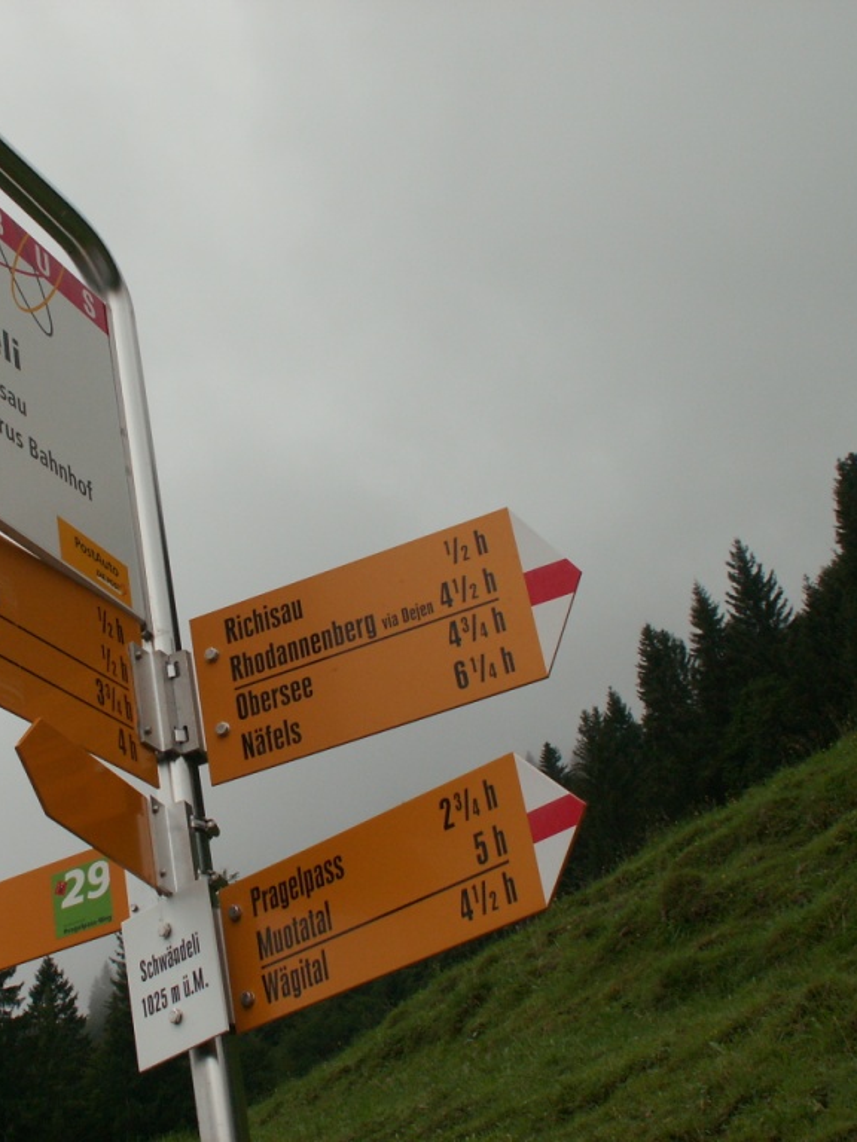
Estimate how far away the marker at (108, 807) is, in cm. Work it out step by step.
Edge pixels: (15, 749), (179, 862)
Real size parallel to the image plane ≈ 23.8 cm
Size in the image = √((179 - 15)² + (862 - 749)²) = 199 px
Focal length ≈ 1800 px
Depth = focal length × real size / size in the image = 1800 × 23.8 / 199 = 215.3 cm
